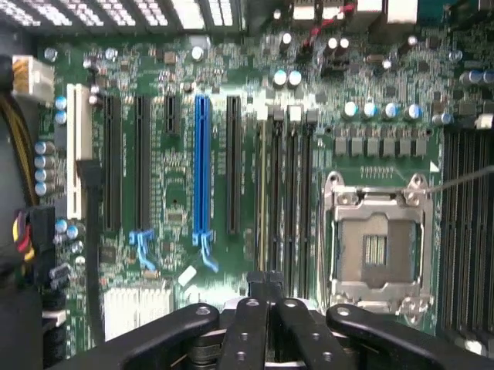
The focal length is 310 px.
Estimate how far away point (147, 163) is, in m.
0.206
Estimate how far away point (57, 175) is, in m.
0.208
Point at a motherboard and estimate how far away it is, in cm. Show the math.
Pixel: (268, 152)
Opposite edges: (41, 198), (442, 175)
Apparent size = √((442 − 41)² + (198 − 175)²) = 402 px
Real size ≈ 27.3 cm
Distance = focal length × real size / apparent size = 310 × 27.3 / 402 = 21.1 cm
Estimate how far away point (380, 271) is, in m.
0.202
